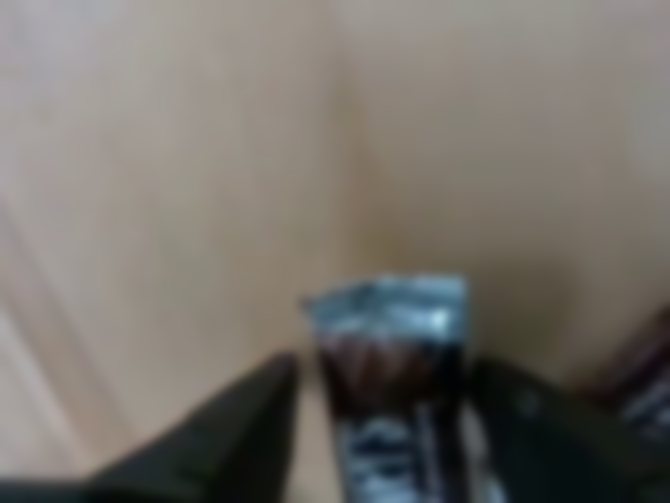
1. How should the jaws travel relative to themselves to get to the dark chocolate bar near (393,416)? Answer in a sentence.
In the tool frame, the dark chocolate bar near (393,416) is offset from the fingertips by 2 mm to the left, 0 mm down and 13 mm back.
